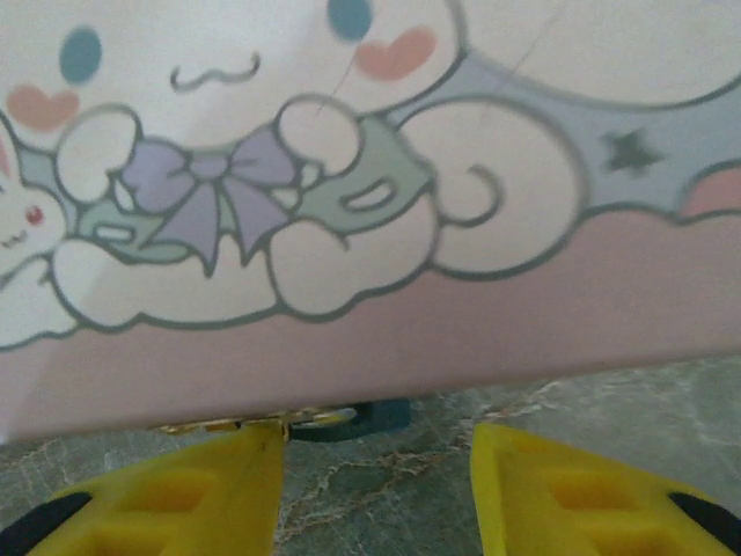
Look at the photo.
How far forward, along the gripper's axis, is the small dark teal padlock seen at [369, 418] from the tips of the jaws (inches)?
0.6

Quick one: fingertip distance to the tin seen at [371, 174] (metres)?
0.063

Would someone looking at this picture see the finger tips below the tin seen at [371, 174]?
yes

